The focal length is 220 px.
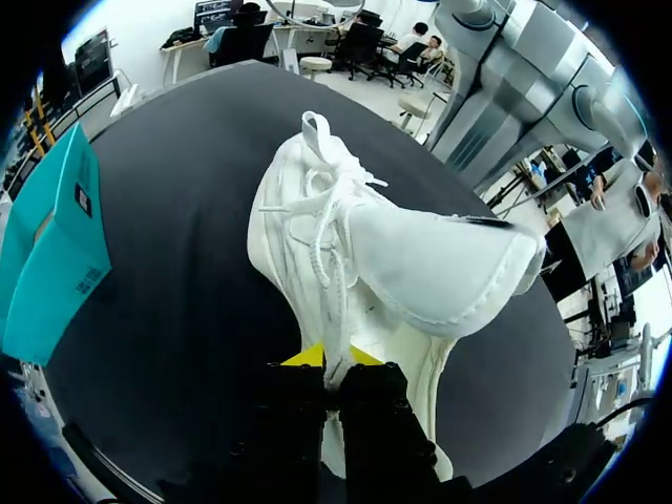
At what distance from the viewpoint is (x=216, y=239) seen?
26.0 centimetres

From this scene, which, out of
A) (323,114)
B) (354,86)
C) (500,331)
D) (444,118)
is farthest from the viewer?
(354,86)

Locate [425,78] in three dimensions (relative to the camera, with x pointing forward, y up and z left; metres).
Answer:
(3.256, 3.809, -1.947)

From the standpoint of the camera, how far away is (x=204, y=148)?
1.063ft

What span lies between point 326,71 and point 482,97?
3023 mm

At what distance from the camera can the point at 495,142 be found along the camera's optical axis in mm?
519

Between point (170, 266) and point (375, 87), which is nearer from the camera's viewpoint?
point (170, 266)

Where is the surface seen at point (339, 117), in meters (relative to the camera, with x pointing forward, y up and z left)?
(0.448, 0.330, -0.013)

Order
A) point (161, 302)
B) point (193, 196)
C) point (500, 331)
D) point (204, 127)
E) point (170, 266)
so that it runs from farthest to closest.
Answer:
point (204, 127)
point (500, 331)
point (193, 196)
point (170, 266)
point (161, 302)

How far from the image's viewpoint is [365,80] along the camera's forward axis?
8.378 feet

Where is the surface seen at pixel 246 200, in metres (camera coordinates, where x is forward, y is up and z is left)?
(0.295, 0.083, 0.127)

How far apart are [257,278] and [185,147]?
31.4cm

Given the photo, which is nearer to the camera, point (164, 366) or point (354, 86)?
point (164, 366)

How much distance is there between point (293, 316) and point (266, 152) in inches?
11.04

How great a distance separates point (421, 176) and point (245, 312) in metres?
0.404

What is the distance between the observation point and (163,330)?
0.637 ft

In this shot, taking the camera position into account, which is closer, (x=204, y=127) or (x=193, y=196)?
(x=193, y=196)

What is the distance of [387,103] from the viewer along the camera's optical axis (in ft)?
7.379

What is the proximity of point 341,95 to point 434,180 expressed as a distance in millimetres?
371

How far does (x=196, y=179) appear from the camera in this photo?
0.960 feet

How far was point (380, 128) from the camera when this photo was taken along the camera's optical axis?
1.517ft

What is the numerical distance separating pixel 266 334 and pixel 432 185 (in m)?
0.405

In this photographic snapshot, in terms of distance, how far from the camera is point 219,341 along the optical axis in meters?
0.210
